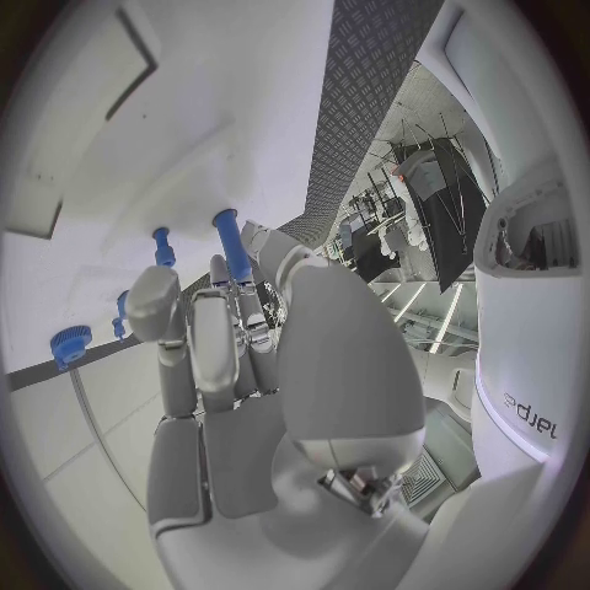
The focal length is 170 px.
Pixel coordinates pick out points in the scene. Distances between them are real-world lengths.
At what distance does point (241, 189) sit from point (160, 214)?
5.5 centimetres

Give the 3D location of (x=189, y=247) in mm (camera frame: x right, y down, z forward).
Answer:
(-86, -32, 126)

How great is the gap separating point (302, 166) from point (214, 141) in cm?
7.6

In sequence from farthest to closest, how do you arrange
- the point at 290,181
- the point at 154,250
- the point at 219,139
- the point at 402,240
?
the point at 402,240 > the point at 290,181 > the point at 154,250 > the point at 219,139

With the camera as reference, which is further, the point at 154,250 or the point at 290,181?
the point at 290,181

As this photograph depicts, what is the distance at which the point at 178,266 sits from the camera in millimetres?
140

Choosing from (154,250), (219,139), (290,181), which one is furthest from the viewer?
(290,181)

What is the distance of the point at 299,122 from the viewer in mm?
75

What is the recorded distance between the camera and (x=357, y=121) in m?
0.095

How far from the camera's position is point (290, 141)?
0.086 m

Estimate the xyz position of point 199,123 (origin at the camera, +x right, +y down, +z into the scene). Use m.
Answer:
(-0.037, -0.056, 0.048)

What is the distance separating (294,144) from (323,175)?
0.078m

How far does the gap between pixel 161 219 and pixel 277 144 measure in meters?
0.079

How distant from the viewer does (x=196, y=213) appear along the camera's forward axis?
96 millimetres

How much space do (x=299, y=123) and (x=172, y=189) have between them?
76mm

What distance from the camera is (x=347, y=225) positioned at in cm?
178.1

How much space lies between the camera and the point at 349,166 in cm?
15.9

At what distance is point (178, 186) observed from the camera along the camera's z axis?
69 millimetres

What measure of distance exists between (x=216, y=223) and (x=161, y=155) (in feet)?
0.217

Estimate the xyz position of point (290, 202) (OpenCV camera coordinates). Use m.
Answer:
(0.001, -0.076, 0.160)

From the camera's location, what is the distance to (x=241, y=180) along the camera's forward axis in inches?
3.74

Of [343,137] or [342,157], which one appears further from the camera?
[342,157]
